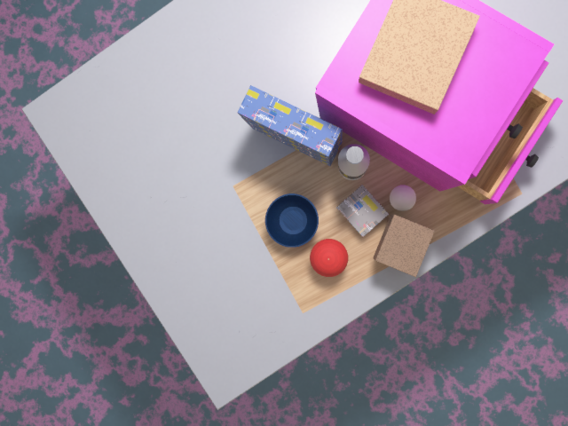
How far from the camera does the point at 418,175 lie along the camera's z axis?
1283 mm

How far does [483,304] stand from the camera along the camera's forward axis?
6.944 feet

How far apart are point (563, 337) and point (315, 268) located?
3.976 ft

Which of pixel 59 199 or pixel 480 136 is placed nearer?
pixel 480 136

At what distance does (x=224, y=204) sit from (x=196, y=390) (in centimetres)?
106.3

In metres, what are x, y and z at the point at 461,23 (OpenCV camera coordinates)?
(0.285, -0.303, 1.018)

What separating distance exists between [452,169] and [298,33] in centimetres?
49.4

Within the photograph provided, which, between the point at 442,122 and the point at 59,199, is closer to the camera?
the point at 442,122

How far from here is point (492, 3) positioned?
131.6 cm

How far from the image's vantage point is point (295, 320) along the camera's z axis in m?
1.345

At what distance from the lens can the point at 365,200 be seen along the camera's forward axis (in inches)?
51.46

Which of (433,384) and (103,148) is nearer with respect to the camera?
(103,148)

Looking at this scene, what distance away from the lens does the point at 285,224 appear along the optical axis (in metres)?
1.345

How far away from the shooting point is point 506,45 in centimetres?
105.3

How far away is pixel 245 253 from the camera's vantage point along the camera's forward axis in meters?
1.356

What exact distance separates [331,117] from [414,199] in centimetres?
23.7

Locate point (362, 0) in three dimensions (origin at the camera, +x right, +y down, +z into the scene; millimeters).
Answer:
(165, -448, 1340)
